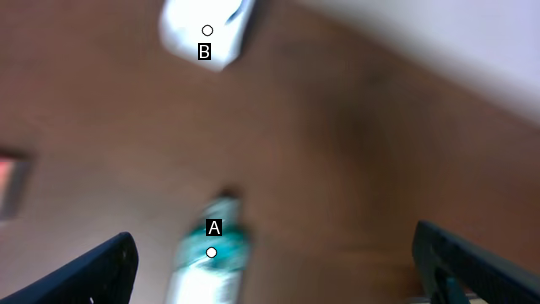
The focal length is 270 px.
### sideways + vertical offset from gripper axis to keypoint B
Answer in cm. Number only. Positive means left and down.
[7.1, -6.6]

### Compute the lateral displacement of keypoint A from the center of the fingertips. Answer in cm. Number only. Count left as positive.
6.5

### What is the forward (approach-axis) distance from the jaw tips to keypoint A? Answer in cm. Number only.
16.1

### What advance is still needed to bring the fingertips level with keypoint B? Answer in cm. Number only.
26.9

